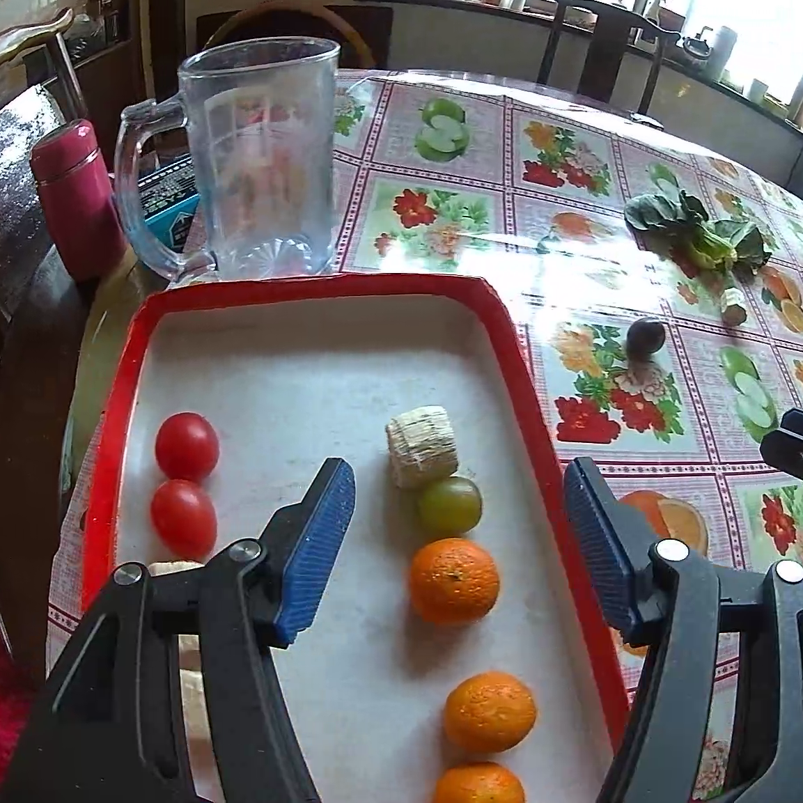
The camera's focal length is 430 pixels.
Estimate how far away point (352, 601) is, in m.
0.153
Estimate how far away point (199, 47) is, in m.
1.139
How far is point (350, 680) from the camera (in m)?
0.131
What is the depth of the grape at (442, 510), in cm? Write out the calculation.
Actual size ≈ 2.8 cm
Opposite edges: (419, 518), (482, 497)
Size in the image = √((482 - 419)² + (518 - 497)²) = 66 px
Distance = focal length · actual size / size in the image = 430 · 2.8 / 66 = 18.2 cm
